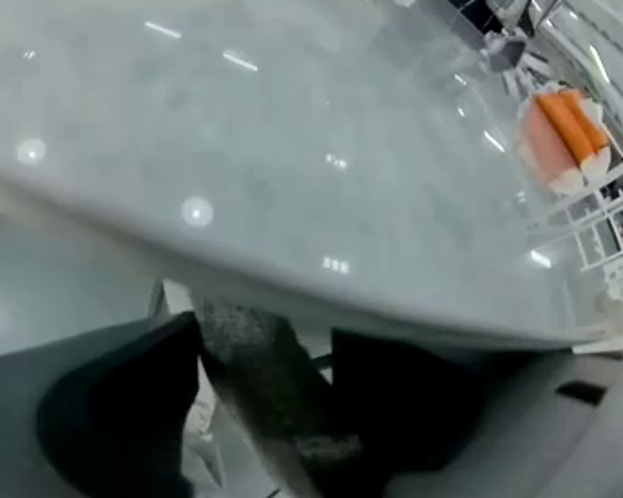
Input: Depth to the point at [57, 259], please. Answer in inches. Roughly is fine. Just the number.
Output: 20
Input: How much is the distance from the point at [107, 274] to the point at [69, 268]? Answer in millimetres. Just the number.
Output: 97
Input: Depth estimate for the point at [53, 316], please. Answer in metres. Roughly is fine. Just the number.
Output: 0.49
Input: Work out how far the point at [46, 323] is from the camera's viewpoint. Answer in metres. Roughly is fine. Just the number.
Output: 0.47
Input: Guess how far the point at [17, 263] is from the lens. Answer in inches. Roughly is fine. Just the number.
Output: 18
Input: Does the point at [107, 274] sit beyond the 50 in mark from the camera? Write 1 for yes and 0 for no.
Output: 0
